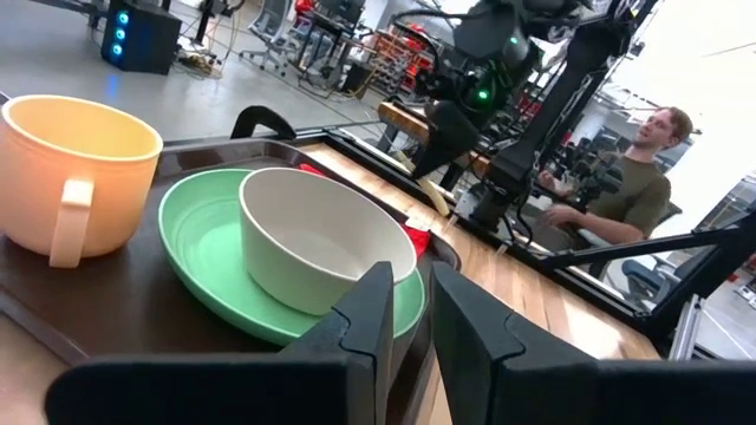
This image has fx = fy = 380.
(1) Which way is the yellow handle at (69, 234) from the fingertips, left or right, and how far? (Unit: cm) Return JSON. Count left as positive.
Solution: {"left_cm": 19.0}
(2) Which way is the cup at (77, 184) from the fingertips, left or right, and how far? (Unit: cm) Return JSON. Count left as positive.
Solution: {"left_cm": 18.6}
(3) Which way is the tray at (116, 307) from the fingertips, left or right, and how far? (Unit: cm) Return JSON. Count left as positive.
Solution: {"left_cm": 18.7}
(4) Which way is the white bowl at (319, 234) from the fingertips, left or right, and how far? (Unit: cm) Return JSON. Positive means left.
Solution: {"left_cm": 7.7}
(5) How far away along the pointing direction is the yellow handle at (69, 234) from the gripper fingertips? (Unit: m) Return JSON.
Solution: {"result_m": 0.104}
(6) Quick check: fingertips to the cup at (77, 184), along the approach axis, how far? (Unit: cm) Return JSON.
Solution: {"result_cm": 11.5}
